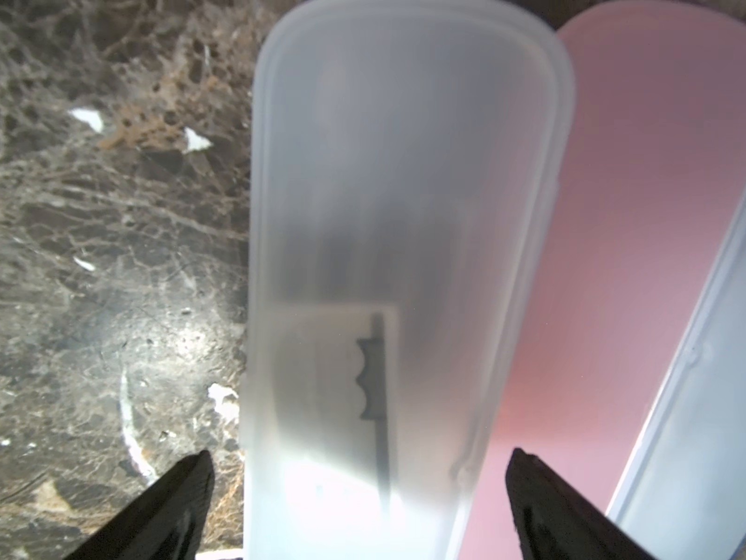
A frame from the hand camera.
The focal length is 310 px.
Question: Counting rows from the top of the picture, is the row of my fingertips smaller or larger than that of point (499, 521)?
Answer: smaller

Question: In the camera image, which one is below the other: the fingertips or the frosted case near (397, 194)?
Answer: the fingertips

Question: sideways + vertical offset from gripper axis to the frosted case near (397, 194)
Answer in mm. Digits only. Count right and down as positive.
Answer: 13, -68

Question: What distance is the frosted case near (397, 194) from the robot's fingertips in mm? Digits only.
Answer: 81

